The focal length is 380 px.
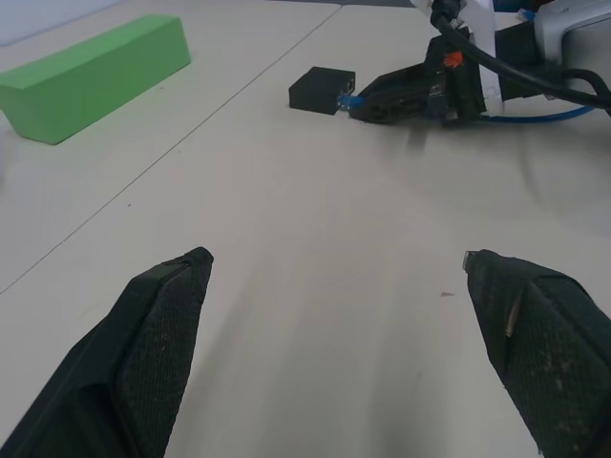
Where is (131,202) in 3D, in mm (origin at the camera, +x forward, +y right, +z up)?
(266, -124, 20)

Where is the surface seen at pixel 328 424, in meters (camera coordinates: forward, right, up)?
(0.153, 0.009, -0.079)

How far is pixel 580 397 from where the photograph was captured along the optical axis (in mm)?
60

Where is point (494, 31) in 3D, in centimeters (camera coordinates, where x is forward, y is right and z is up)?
(23.3, 11.8, 12.5)

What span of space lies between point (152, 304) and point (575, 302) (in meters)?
0.08

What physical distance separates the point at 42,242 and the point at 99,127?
0.15 meters

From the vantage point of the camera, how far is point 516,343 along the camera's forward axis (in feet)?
0.25

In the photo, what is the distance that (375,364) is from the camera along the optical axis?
170 millimetres

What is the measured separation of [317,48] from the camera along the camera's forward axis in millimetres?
466

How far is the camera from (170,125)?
346 mm

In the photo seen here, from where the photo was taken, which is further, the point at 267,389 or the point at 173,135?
the point at 173,135

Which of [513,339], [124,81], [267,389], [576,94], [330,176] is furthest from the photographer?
[124,81]

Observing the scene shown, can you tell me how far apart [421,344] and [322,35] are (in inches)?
17.85

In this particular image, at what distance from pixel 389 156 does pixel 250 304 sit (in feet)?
0.53

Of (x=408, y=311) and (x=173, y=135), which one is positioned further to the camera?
(x=173, y=135)

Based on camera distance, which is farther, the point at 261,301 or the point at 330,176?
the point at 330,176

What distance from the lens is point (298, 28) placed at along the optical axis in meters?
0.53

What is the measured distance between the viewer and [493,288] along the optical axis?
85 mm

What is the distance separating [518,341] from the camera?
0.247 feet

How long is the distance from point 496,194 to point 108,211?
26.6 centimetres

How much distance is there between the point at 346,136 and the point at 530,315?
0.856 feet

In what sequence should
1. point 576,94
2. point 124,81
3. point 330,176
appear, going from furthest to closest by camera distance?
point 124,81
point 330,176
point 576,94

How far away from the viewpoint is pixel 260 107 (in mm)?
362
